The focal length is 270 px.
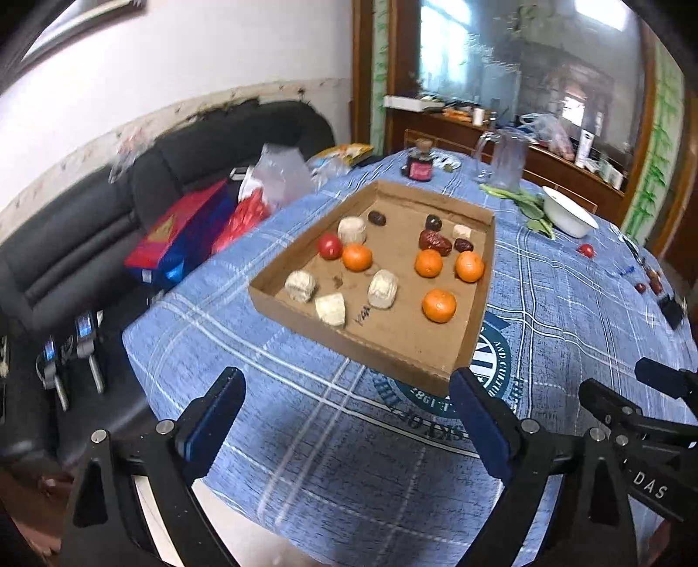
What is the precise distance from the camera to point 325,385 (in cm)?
20.7

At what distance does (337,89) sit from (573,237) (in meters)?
1.644

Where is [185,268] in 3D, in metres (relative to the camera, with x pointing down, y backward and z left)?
(-0.067, -0.608, 0.426)

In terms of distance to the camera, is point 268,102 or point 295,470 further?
point 268,102

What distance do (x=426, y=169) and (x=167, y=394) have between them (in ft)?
1.876

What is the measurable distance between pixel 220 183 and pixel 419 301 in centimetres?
71.6

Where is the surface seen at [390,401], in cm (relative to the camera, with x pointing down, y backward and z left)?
(8.6, -19.9, -3.4)

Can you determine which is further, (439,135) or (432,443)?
(439,135)

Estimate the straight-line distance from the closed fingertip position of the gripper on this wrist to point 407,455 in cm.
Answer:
9.9

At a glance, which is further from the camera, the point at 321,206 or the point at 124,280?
the point at 124,280

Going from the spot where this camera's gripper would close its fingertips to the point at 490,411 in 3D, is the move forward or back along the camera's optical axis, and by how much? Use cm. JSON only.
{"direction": "back", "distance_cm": 5.9}

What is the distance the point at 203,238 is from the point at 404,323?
639 mm

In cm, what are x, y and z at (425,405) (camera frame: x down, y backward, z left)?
(9.0, -19.6, -6.2)

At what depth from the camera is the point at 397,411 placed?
19.2 centimetres

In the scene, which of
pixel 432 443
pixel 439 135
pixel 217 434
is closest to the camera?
pixel 217 434

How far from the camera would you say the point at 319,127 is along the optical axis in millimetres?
1223

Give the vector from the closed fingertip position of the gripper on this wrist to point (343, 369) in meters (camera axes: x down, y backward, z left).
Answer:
(0.029, -0.088, 0.004)

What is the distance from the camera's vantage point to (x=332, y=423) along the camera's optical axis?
183mm

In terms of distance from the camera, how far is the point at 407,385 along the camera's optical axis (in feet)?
0.690

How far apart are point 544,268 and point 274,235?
394 millimetres

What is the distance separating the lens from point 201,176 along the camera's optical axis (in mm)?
888

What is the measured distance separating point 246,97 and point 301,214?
1170 millimetres

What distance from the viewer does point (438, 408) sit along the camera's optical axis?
0.633 feet

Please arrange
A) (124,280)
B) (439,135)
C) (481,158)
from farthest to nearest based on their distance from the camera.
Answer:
(439,135) > (481,158) > (124,280)

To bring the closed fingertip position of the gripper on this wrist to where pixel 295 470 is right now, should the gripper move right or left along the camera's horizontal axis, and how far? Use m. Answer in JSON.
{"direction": "left", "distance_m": 0.035}

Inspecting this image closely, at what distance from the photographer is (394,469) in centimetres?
15.7

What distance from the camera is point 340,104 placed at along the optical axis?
144.6 cm
